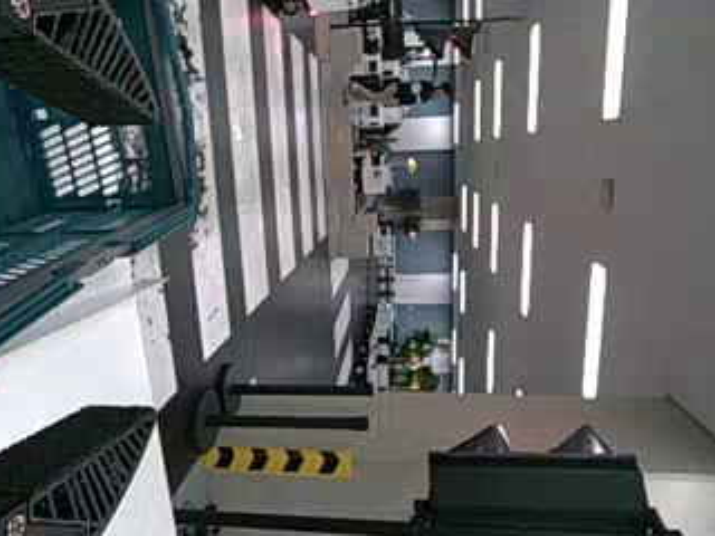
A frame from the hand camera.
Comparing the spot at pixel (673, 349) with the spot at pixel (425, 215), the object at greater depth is the spot at pixel (425, 215).
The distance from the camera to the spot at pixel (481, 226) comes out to 9.14 m.
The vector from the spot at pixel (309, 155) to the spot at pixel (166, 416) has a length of 3.83 m.
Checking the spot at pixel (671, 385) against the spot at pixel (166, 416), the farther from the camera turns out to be the spot at pixel (671, 385).
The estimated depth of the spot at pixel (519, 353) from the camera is 6.80 m.
